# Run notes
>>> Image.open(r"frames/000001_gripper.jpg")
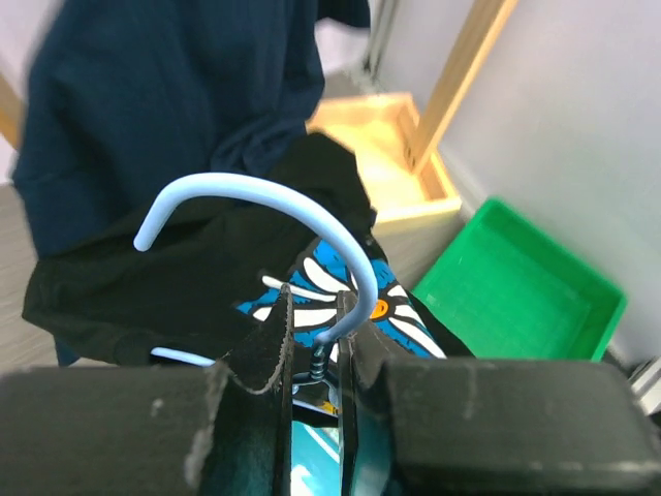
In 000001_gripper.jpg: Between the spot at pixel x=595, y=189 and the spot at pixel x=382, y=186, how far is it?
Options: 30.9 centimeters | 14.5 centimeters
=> 30.9 centimeters
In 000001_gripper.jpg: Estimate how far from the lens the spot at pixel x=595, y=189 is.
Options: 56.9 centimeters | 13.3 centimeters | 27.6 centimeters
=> 56.9 centimeters
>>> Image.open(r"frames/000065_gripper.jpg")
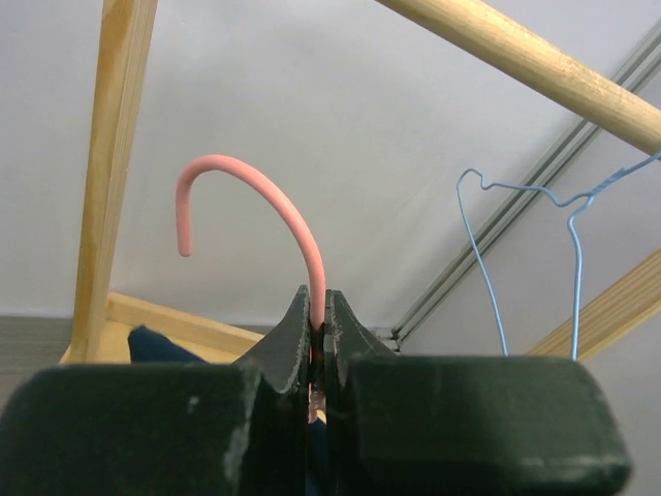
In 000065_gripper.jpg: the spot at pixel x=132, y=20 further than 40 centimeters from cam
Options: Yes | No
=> No
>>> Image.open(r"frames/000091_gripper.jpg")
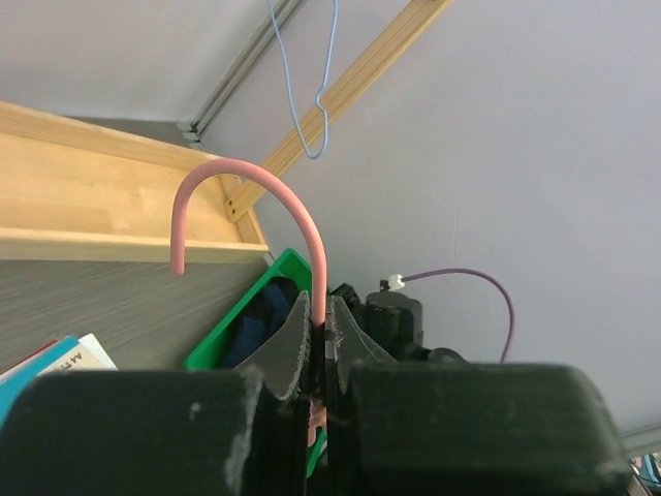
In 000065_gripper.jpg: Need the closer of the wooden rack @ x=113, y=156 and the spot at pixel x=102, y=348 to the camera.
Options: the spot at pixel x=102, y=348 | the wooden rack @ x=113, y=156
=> the wooden rack @ x=113, y=156
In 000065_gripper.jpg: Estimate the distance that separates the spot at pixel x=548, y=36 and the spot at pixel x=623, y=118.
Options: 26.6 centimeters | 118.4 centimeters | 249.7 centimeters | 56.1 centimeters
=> 26.6 centimeters
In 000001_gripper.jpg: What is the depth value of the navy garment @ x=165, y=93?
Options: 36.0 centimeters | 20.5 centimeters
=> 36.0 centimeters
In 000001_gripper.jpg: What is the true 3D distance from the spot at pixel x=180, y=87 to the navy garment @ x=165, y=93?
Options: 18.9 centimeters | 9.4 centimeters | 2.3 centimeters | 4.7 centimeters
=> 2.3 centimeters
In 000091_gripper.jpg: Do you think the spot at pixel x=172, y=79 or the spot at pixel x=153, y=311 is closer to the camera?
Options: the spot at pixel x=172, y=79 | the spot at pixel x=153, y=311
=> the spot at pixel x=153, y=311
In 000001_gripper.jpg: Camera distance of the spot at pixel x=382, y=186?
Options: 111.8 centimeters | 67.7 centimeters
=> 67.7 centimeters
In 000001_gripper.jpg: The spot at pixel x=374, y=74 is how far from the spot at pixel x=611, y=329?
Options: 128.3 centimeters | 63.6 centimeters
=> 63.6 centimeters
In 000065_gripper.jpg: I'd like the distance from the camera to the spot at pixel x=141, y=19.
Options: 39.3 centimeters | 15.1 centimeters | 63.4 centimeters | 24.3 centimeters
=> 24.3 centimeters
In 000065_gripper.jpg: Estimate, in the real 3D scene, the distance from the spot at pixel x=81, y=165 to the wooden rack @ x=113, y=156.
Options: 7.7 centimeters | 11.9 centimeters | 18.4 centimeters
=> 18.4 centimeters
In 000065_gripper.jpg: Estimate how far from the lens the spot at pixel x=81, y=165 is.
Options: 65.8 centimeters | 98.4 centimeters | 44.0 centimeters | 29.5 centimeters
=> 44.0 centimeters
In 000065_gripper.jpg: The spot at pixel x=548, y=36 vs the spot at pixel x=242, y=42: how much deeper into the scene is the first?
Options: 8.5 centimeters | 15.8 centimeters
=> 8.5 centimeters
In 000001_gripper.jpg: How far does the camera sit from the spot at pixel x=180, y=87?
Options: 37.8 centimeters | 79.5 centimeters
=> 37.8 centimeters
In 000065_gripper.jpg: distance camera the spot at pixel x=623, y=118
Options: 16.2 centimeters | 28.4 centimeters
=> 28.4 centimeters
